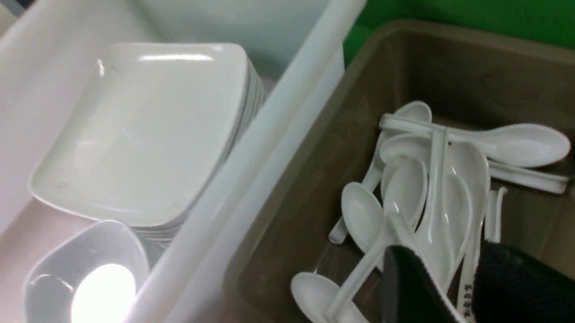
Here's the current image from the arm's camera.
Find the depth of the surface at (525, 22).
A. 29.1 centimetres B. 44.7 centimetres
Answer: A
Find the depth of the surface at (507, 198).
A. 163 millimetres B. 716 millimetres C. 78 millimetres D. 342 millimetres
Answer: D
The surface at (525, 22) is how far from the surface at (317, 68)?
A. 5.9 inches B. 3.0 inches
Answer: A
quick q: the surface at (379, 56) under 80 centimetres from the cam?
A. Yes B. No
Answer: A
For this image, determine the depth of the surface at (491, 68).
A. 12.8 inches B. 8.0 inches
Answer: A
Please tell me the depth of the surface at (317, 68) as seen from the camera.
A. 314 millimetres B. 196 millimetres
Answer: A
